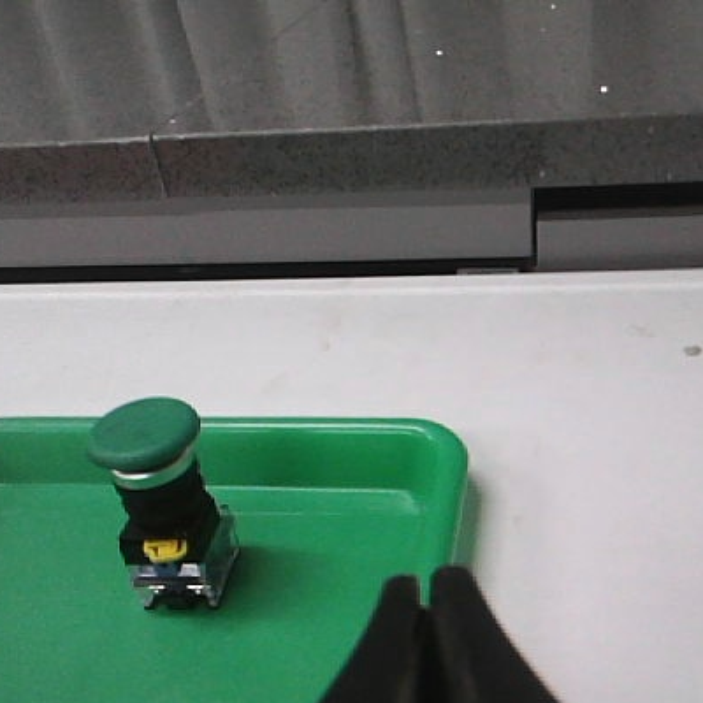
the green button located at (141,434) aperture needed: 0.04m.
